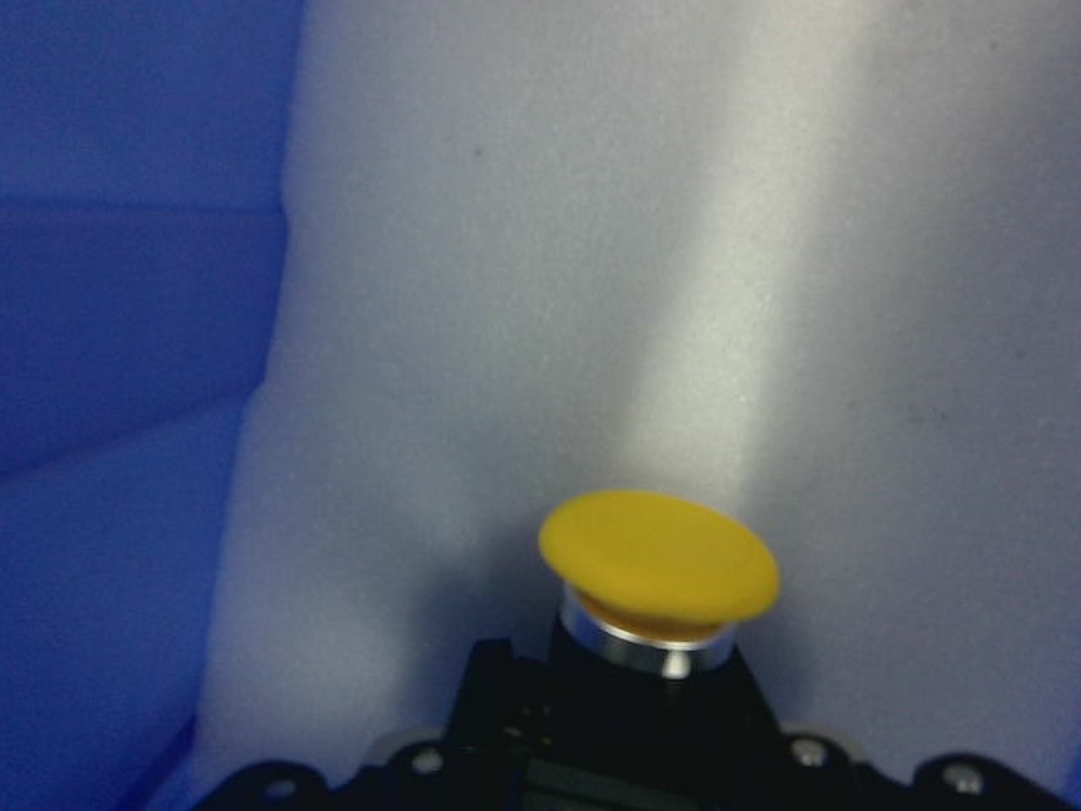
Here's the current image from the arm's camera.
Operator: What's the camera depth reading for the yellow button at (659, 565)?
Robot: 13.0 centimeters
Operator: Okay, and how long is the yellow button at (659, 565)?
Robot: 4.1 centimeters
